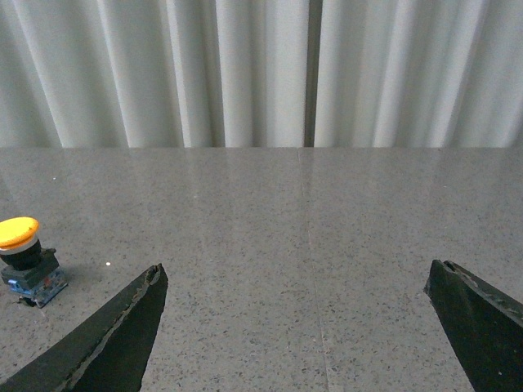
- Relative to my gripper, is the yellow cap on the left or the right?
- left
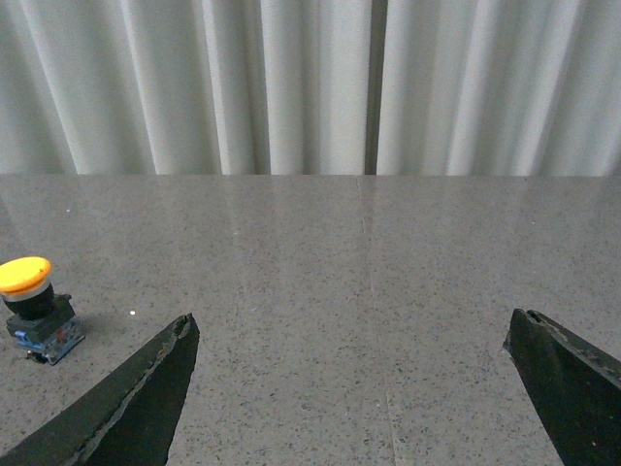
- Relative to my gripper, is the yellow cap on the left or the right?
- left
